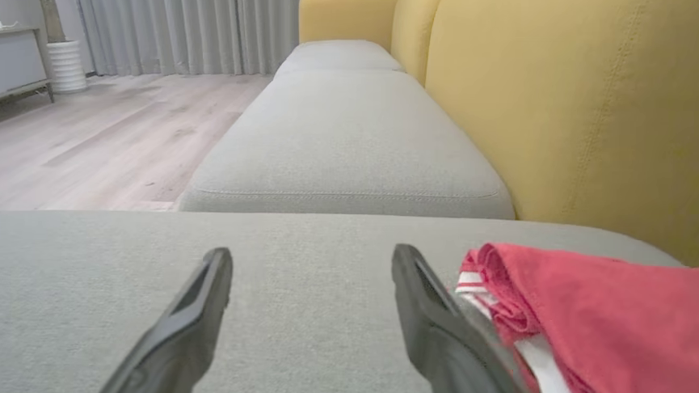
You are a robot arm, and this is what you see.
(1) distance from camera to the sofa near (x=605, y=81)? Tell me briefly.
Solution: The sofa near (x=605, y=81) lies at roughly 527 millimetres from the camera.
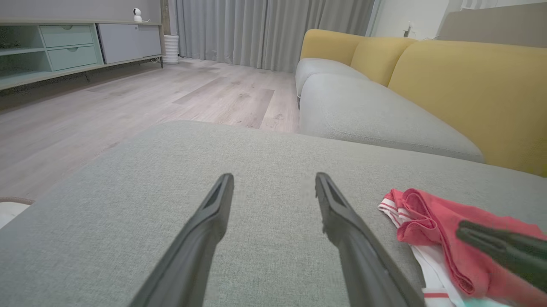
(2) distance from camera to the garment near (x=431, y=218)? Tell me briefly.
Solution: The garment near (x=431, y=218) lies at roughly 223 millimetres from the camera.
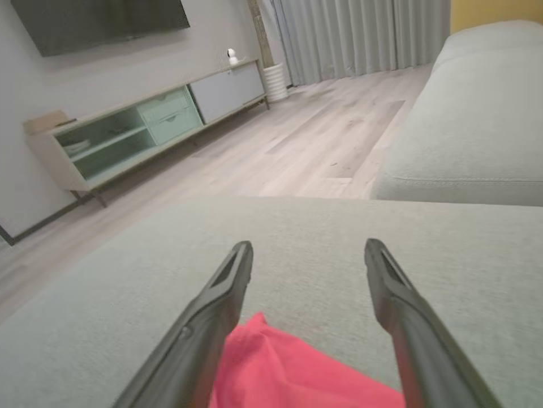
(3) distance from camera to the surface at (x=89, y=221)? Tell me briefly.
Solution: The surface at (x=89, y=221) lies at roughly 1753 millimetres from the camera.
